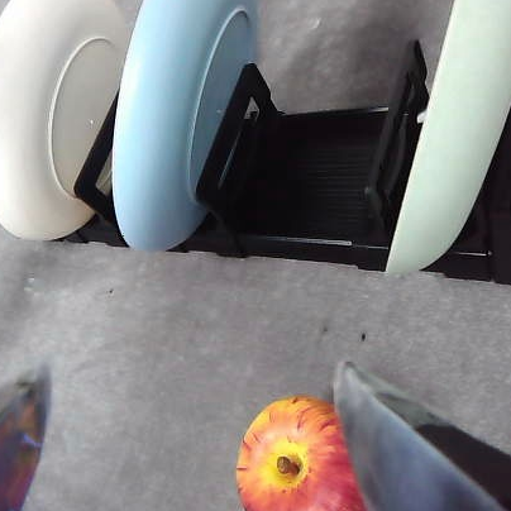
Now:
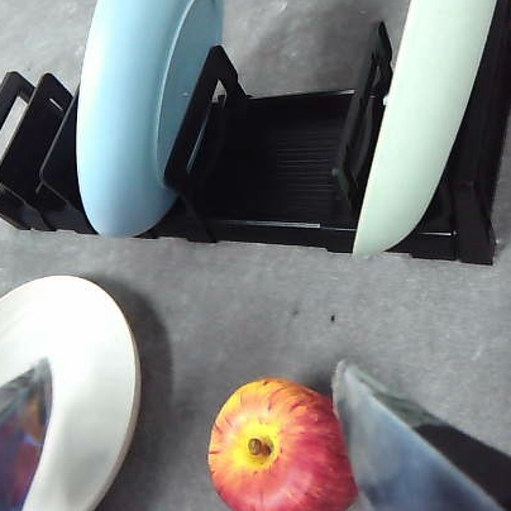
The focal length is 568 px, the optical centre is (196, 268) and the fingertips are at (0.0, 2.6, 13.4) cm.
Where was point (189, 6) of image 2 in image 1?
[224, 27]
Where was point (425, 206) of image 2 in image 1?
[461, 226]
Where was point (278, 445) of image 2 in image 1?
[307, 464]
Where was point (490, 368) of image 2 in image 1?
out of view
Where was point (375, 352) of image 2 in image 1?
[406, 372]
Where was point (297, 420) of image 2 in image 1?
[327, 440]
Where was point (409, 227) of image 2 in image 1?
[443, 246]
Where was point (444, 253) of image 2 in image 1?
[478, 273]
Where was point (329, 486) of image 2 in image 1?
[358, 507]
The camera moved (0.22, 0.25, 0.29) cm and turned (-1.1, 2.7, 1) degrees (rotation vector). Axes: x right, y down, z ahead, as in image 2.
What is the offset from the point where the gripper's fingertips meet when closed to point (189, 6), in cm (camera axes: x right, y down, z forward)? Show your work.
Match in image 1: (224, 27)
Lens distortion: small
Corrected for the turn = (224, 27) rotated by (1.1, -2.7, -1) degrees = (193, 14)
Disparity in y = 14 − 6 = 8 px, too small to triangulate
Estimated depth ≈ 30.2 cm
Right of the camera = (x − centre x) × depth ÷ focal length = (189 − 196) × 30.2 ÷ 568 = -0.4 cm
Down from the camera = (y − centre y) × depth ÷ focal length = (6 − 268) × 30.2 ÷ 568 = -13.9 cm
Offset = (right, down, depth) − fingertips = (-0.4, -13.9, 30.2) − (0.0, 2.6, 13.4) = (-0.4, -16.5, 16.8) cm
If I closed now, would that point be between the fingertips? no
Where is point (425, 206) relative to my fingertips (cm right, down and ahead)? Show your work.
Match in image 1: (461, 226)
Lens distortion: small
Corrected for the turn = (461, 226) rotated by (1.1, -2.7, -1) degrees = (429, 212)
Disparity in y = 212 − 206 = 6 px, too small to triangulate
Estimated depth ≈ 24.3 cm
Right of the camera = (x − centre x) × depth ÷ focal length = (425 − 196) × 24.3 ÷ 568 = 9.8 cm
Down from the camera = (y − centre y) × depth ÷ focal length = (206 − 268) × 24.3 ÷ 568 = -2.7 cm
Offset = (right, down, depth) − fingertips = (9.8, -2.7, 24.3) − (0.0, 2.6, 13.4) = (9.8, -5.3, 10.9) cm
If I closed now, would that point be between the fingertips? no
